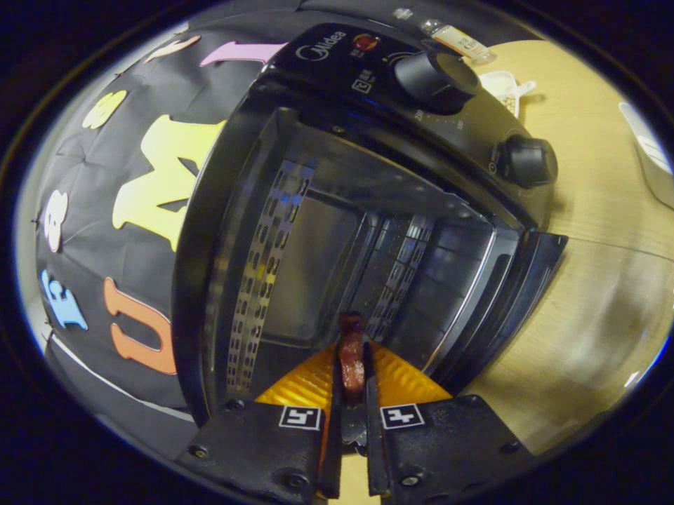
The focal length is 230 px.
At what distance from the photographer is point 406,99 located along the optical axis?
0.063 m

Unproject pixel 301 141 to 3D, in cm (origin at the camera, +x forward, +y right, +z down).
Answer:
(9.1, -1.7, -5.9)

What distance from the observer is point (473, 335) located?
114mm

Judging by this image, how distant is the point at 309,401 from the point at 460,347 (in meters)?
0.103

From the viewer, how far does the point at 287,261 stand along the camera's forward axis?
0.979 ft

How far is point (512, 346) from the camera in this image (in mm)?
110

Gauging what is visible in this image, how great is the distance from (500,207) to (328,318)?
25.9 cm

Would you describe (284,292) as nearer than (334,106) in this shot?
No

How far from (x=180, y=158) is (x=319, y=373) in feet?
1.903

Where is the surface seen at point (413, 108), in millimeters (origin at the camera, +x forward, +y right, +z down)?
(65, 28, -64)

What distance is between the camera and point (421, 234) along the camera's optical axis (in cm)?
18.1

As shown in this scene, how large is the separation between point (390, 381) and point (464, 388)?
0.249ft

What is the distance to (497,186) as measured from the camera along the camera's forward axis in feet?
0.280

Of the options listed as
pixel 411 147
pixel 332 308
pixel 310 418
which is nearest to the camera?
pixel 310 418

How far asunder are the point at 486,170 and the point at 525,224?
5.7 centimetres

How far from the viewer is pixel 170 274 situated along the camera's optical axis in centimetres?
42.1

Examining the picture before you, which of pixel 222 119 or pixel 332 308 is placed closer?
pixel 332 308

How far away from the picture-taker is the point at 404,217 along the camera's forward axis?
0.200 meters

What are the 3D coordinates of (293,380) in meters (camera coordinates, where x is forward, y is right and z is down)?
(0.089, -0.022, 0.069)

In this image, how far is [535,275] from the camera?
3.83 inches

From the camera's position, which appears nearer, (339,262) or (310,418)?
(310,418)

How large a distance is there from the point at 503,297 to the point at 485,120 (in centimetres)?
11.7

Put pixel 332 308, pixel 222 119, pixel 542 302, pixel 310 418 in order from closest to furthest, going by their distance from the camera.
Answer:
pixel 310 418 → pixel 542 302 → pixel 332 308 → pixel 222 119
